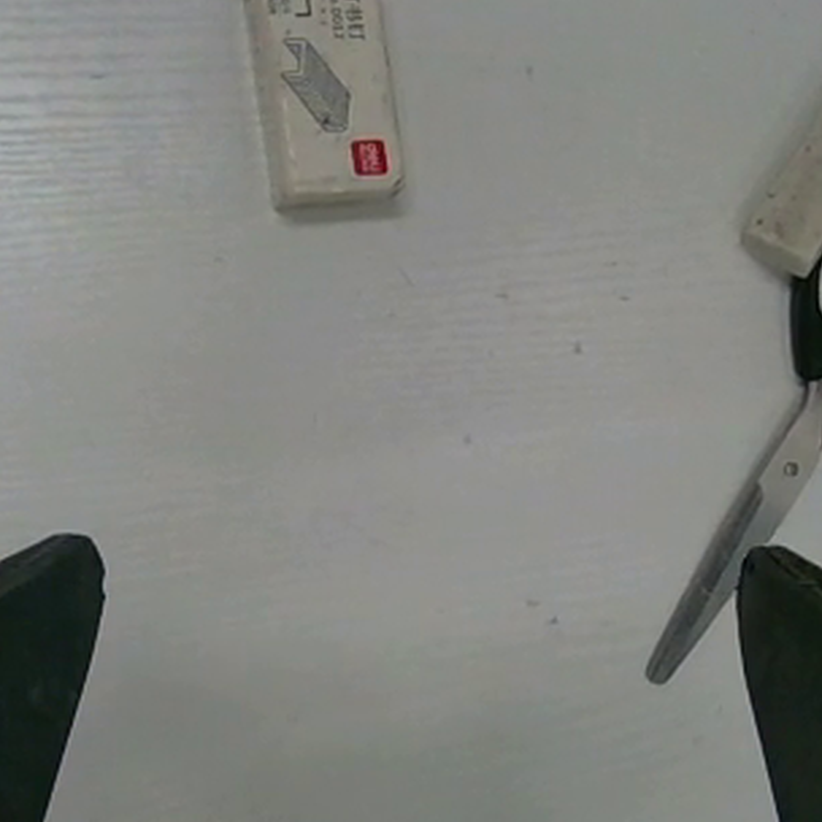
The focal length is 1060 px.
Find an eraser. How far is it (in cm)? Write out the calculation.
Position in the image: (315, 17)
Edge pixels: (257, 91), (391, 73)
Size in the image = √((391 − 257)² + (91 − 73)²) = 135 px
Actual size ≈ 3.2 cm
Distance from the camera = focal length × actual size / size in the image = 1060 × 3.2 / 135 = 25.1 cm
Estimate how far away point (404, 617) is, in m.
0.27
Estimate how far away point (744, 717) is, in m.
0.30
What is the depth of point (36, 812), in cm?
12.9
